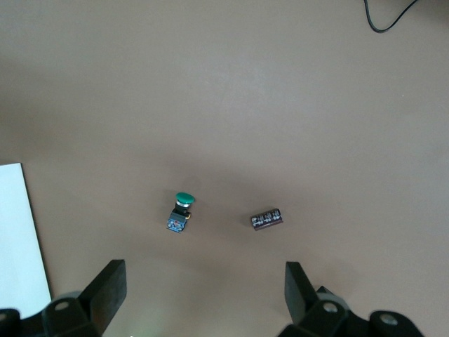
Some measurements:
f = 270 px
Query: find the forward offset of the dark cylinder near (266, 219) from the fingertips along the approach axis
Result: It's 38.8 centimetres.
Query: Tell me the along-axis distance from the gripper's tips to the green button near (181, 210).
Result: Something like 39.8 centimetres.
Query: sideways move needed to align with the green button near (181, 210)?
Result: Something like 7.9 centimetres to the left.
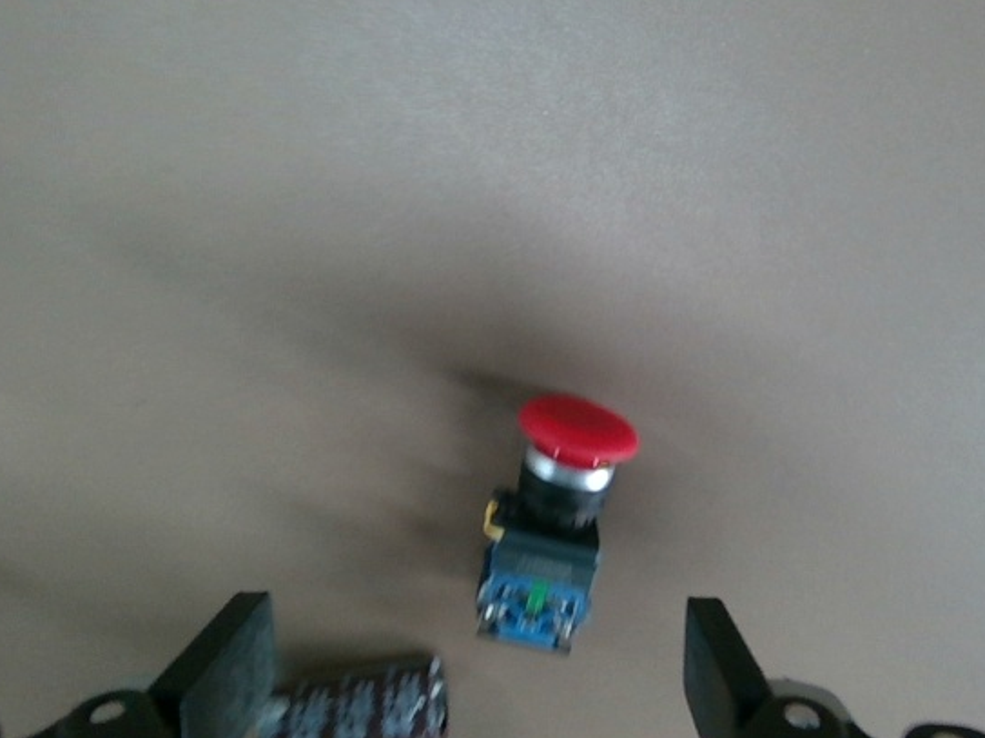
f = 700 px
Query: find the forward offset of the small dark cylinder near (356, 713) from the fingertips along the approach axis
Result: It's 7.1 centimetres.
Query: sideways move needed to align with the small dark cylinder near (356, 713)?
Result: Something like 5.0 centimetres to the left.
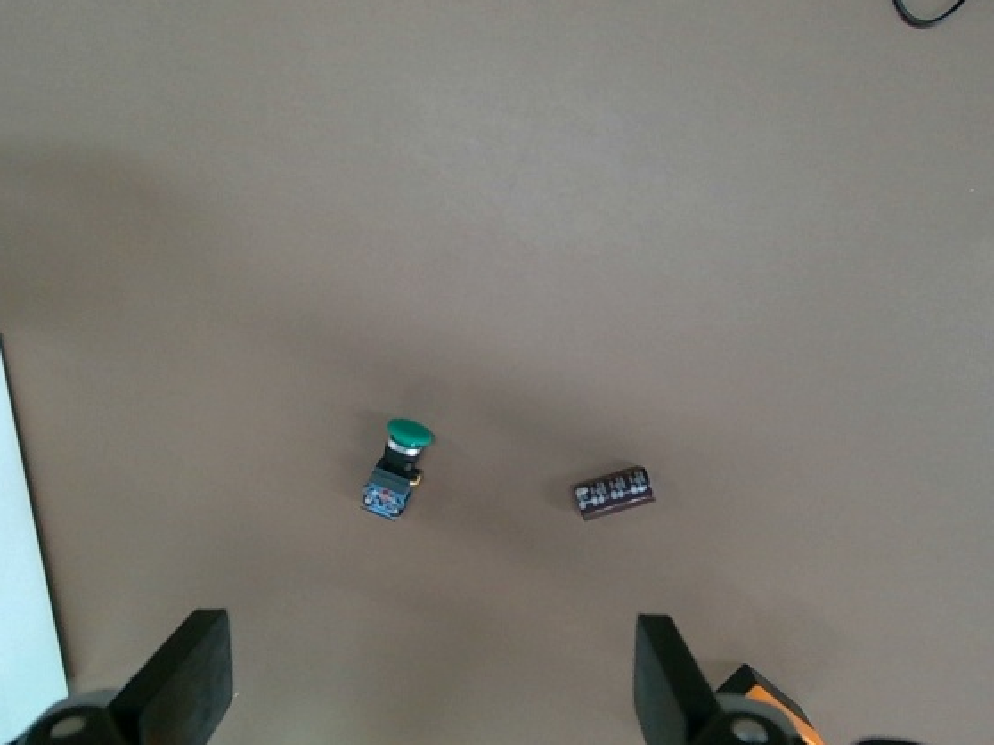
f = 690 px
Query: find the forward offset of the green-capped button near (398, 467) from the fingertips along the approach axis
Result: It's 40.7 centimetres.
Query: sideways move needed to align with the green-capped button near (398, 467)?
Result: Something like 5.8 centimetres to the left.
